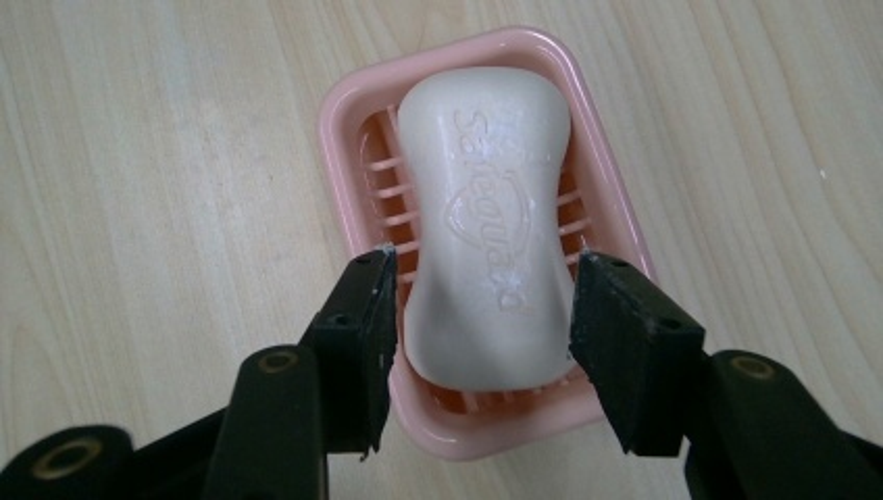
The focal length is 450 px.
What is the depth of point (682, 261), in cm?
16.6
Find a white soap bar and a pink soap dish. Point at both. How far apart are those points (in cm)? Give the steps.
White soap bar: pixel (482, 115), depth ≈ 12.1 cm
Pink soap dish: pixel (465, 426), depth ≈ 12.9 cm
Gap across the image ≈ 8.6 cm
Depth gap = 12.9 − 12.1 = 0.8 cm
Straight-line distance = √(gap across the image² + depth gap²) = √(8.6² + 0.8²) = 8.6 cm
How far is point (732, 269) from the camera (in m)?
0.166
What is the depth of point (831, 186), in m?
0.169
